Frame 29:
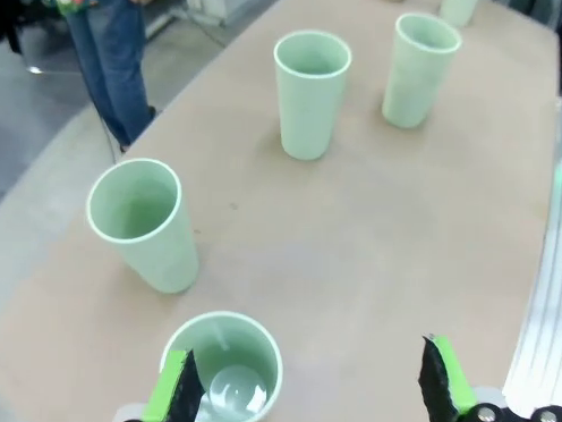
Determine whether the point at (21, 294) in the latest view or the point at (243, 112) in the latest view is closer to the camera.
The point at (21, 294) in the latest view
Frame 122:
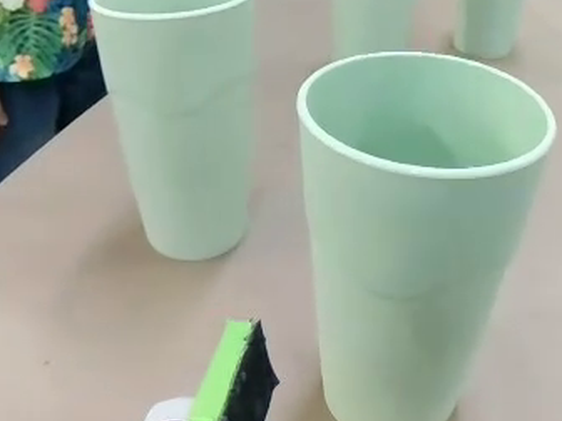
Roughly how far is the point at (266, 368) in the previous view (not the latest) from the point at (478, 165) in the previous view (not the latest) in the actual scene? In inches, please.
17.3 inches
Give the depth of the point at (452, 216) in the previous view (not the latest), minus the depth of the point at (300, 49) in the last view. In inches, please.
-4.1 inches
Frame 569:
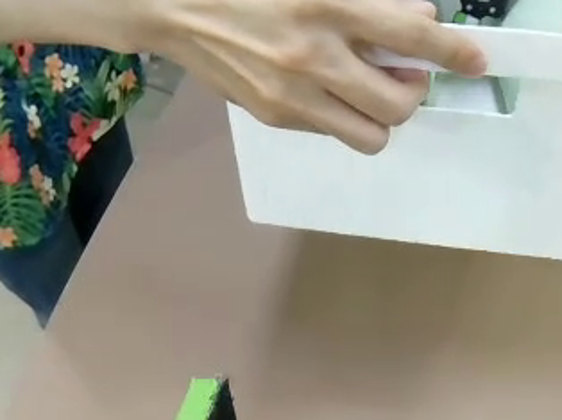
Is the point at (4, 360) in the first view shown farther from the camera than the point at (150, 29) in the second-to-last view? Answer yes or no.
Yes
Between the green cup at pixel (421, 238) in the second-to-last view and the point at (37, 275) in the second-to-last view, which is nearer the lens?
The green cup at pixel (421, 238) in the second-to-last view
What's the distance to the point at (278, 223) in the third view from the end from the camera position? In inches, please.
20.5 inches
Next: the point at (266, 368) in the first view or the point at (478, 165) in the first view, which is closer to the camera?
The point at (266, 368) in the first view
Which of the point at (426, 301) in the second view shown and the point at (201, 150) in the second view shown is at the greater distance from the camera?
The point at (201, 150) in the second view shown
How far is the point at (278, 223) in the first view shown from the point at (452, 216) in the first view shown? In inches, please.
9.4 inches
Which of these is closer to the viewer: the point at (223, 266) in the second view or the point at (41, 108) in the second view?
The point at (223, 266) in the second view
